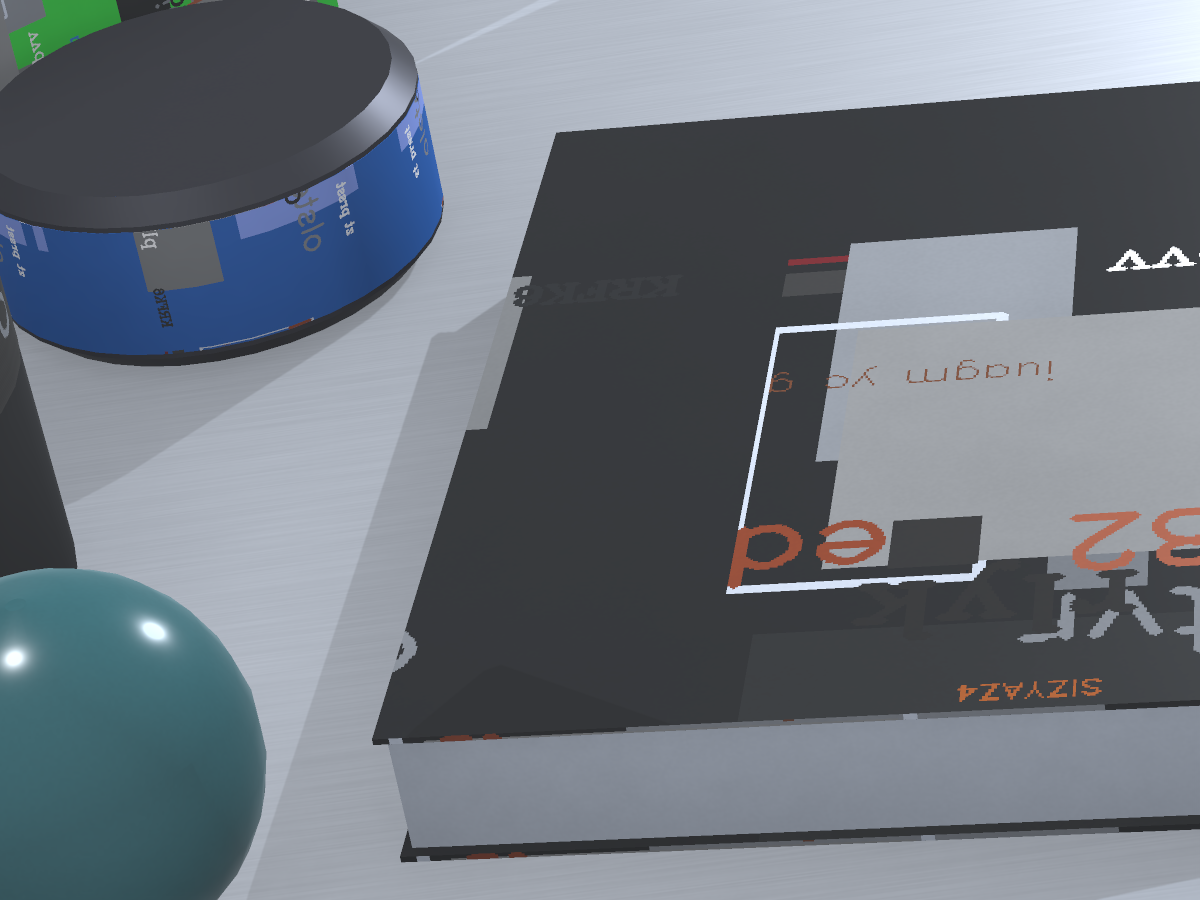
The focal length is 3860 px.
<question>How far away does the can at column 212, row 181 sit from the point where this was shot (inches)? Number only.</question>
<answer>27</answer>
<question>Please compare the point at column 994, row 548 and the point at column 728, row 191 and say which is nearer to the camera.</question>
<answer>point at column 994, row 548</answer>
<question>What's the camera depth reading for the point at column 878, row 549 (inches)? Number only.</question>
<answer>22</answer>
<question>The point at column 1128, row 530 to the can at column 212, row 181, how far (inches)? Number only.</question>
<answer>8</answer>
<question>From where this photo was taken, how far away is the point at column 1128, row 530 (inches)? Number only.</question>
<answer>22</answer>
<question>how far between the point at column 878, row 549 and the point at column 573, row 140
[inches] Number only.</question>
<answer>6</answer>
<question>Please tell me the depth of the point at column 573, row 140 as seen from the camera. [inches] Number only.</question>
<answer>27</answer>
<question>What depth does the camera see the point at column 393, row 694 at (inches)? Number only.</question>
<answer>22</answer>
